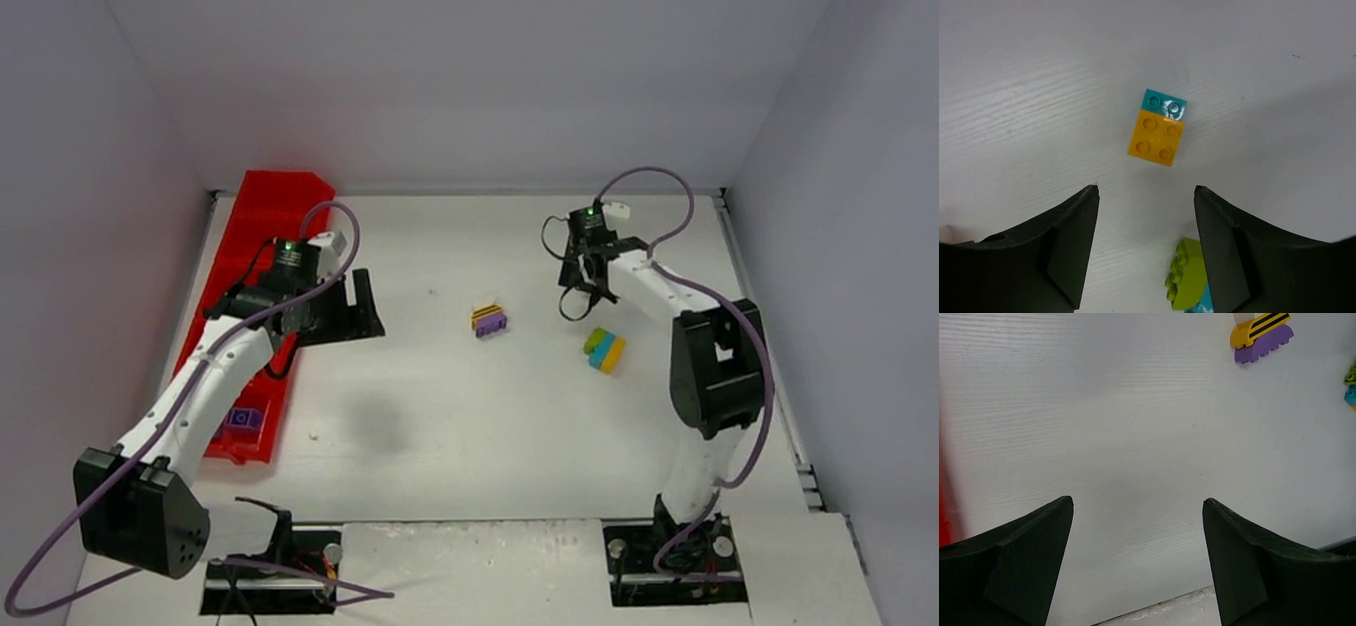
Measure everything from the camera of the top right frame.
Question: How far does the TCP still need to travel forward to reach the level of the teal brick seen at (1164, 104) (centimeters)?
Answer: 6.3

Question: By how much, and which way, is the lime green brick seen at (1190, 274) off to the side of the gripper (centimeters)? Positive means right.
Answer: 3.4

Question: Need to know: does aligning with the teal brick seen at (1164, 104) require a leftward move of the jaws?
Answer: Nope

Question: Approach-axis distance from fingertips to the orange brick seen at (1155, 138), please. I need it in centimeters.
Answer: 3.8

Question: Quick one: lateral offset from the jaws to the orange brick seen at (1155, 138) (centimeters)? Use signs: + is right.
Answer: 0.7

